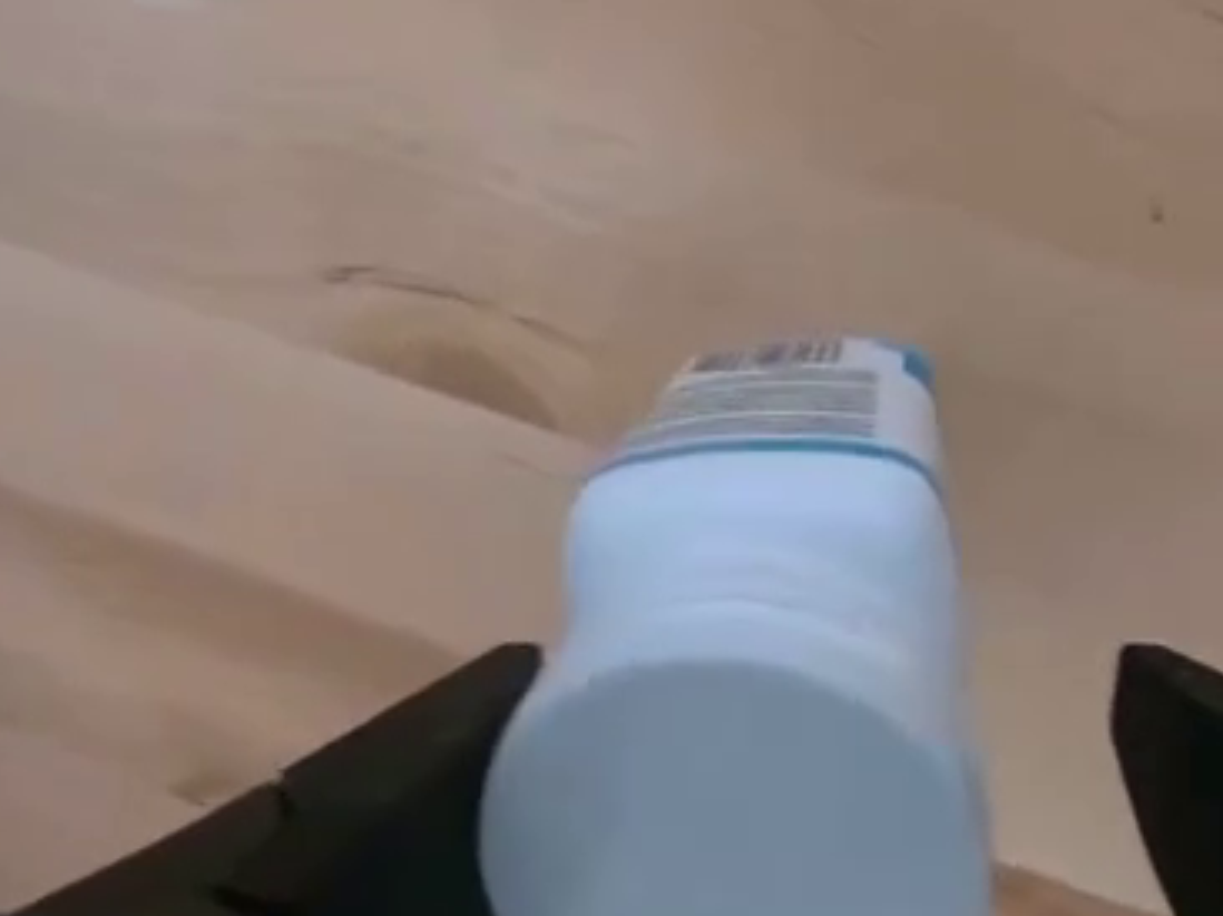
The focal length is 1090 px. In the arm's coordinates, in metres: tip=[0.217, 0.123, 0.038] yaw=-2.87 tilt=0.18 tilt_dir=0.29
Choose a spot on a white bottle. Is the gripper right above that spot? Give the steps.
White bottle: at (743, 693)
Spot straight below the gripper: (844, 689)
Gap right in the image ≈ -0.005 m
Gap up in the image ≈ 0.016 m
Image right, in the arm's axes = (cos(yaw), sin(yaw)) = (cos(-2.87), sin(-2.87)) = (-0.963, -0.268)
Image up, in the arm's axes = (-sin(yaw), cos(yaw)) = (0.268, -0.963)
Move = gap right * image right + gap up * image up = -0.005 * (-0.963, -0.268) + 0.016 * (0.268, -0.963) = (0.009, -0.014) m
Goal = tip + move = (0.217, 0.123) + (0.009, -0.014) = (0.226, 0.109) m
Distance to move = sqrt(0.009^2 + (-0.014)^2) = 0.017 m
Lined up (within 0.02 m)? 0.017 < 0.02, so yes
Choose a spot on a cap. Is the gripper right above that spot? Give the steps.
Cap: at (532, 810)
Spot straight below the gripper: (844, 689)
Gap right in the image ≈ -0.020 m
Gap up in the image ≈ 0.006 m (as if seen from straight overhead; perspective puts the point's pixel below the landing spot)
Image right, in the arm's axes = (cos(yaw), sin(yaw)) = (cos(-2.87), sin(-2.87)) = (-0.963, -0.268)
Image up, in the arm's axes = (-sin(yaw), cos(yaw)) = (0.268, -0.963)
Move = gap right * image right + gap up * image up = -0.020 * (-0.963, -0.268) + 0.006 * (0.268, -0.963) = (0.021, 0.000) m
Goal = tip + move = (0.217, 0.123) + (0.021, 0.000) = (0.238, 0.123) m
Distance to move = sqrt(0.021^2 + 0.000^2) = 0.021 m
Lined up (within 0.02 m)? 0.021 >= 0.02, so no
